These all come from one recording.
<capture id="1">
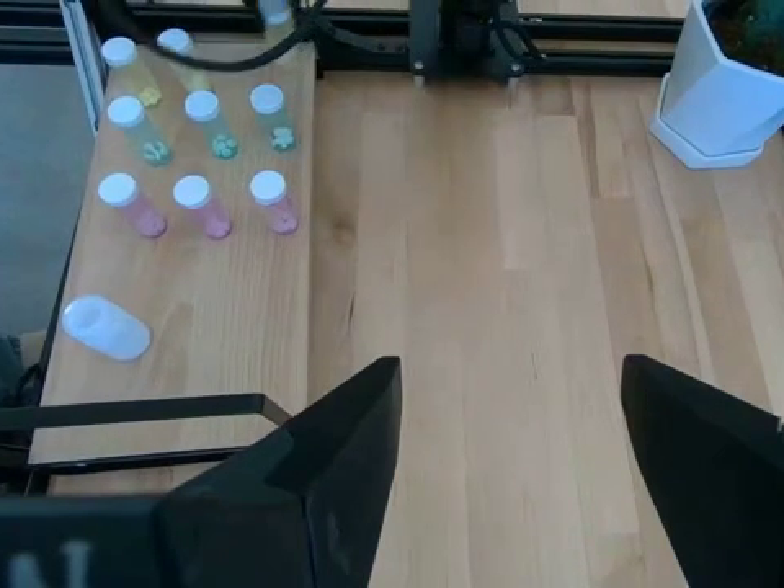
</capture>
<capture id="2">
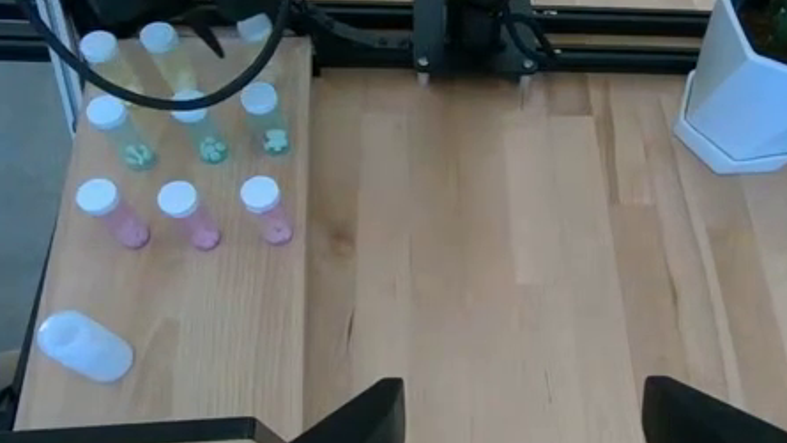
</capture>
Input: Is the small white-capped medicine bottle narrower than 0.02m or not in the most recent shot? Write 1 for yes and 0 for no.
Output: 0
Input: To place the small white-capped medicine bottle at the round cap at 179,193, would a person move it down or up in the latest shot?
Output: up
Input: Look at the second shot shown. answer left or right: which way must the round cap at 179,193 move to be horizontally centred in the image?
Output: right
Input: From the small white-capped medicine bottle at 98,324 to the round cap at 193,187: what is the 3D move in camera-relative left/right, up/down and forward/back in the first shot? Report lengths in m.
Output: 0.046 to the right; 0.102 up; 0.040 forward
